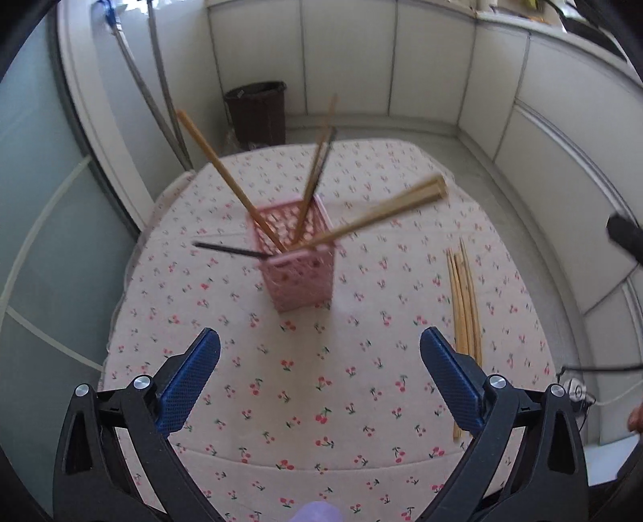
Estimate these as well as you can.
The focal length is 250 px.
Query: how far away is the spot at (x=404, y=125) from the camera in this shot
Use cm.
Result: Maybe 110.3cm.
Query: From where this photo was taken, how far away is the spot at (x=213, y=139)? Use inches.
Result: I'd estimate 35.7in.
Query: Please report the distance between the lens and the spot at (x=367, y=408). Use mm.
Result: About 215mm from the camera.
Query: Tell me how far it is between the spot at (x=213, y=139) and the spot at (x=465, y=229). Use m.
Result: It comes to 1.012m.
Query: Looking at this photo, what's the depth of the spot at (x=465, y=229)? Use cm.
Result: The camera is 35.4cm from the spot at (x=465, y=229).
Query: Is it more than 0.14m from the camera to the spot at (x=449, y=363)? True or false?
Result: false
